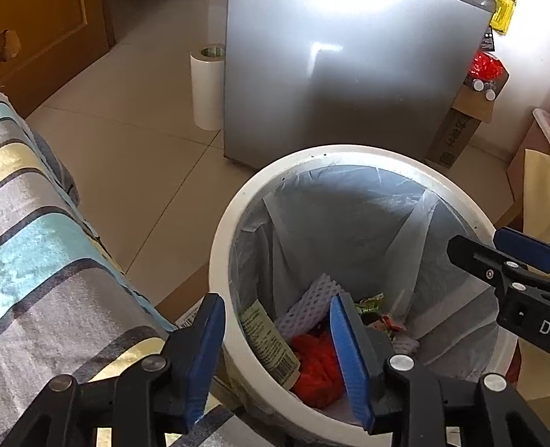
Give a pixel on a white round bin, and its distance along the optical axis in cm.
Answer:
(352,154), 27.7 cm

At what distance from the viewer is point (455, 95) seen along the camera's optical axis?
1.671 feet

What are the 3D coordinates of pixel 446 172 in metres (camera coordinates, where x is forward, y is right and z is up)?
(0.988, 0.591, 0.175)

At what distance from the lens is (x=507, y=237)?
185 mm

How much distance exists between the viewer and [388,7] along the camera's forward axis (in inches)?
16.70

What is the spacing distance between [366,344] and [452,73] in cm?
57.7

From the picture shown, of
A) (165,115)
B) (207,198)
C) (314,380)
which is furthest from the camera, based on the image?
(165,115)

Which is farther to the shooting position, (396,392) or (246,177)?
(246,177)

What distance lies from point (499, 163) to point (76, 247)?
1.414 metres

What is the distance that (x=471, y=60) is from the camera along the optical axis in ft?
1.451

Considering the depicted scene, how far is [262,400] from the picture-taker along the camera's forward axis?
0.156m

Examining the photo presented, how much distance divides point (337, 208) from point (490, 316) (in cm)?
17.6

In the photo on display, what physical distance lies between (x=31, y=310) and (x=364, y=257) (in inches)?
12.56

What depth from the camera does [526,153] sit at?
1.596 feet

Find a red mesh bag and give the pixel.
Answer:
[316, 368]

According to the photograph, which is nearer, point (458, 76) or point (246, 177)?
point (458, 76)

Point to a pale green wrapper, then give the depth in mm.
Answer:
[270,339], 257 mm

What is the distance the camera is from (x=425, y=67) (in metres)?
0.488

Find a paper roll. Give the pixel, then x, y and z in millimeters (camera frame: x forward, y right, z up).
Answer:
[208,87], at (846, -190, 385)

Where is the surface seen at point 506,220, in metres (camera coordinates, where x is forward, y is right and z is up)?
(0.559, 0.495, 0.005)

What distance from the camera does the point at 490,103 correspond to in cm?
74.3
